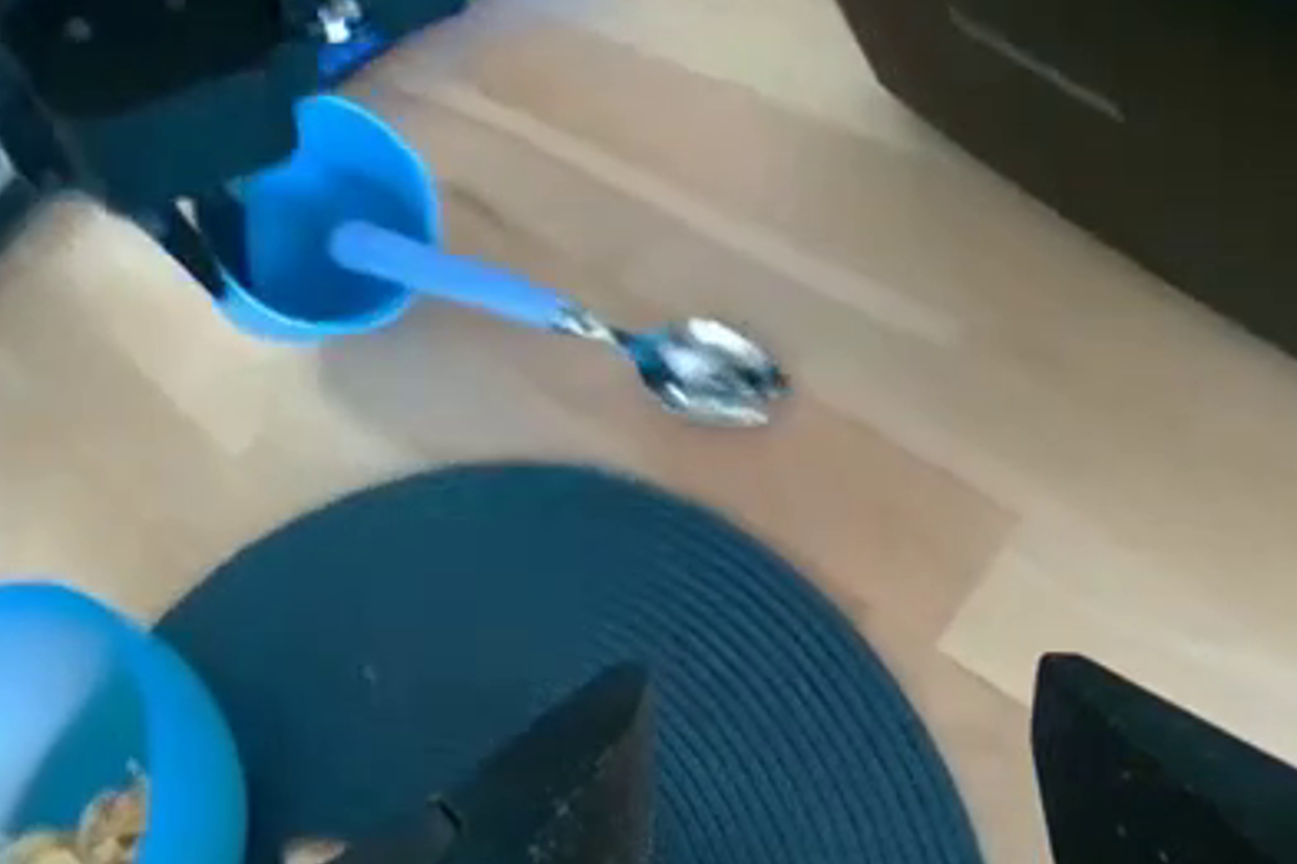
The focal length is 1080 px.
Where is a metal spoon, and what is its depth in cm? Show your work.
Position in the image: (716, 379)
Edges: (331, 246), (783, 397)
Span in pixels = √((783 − 331)² + (397 − 246)²) = 477 px
True span ≈ 16.0 cm
Distance = focal length × true span ÷ span in pixels = 1080 × 16.0 ÷ 477 = 36.2 cm
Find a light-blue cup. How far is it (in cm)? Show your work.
Position in the image: (355, 173)
Edges: (242, 323), (407, 147)
Span in pixels = √((407 − 242)² + (323 − 147)²) = 241 px
True span ≈ 8.3 cm
Distance = focal length × true span ÷ span in pixels = 1080 × 8.3 ÷ 241 = 37.2 cm
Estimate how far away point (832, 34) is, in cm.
40.8
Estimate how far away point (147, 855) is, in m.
0.30
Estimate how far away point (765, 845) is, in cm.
30.2
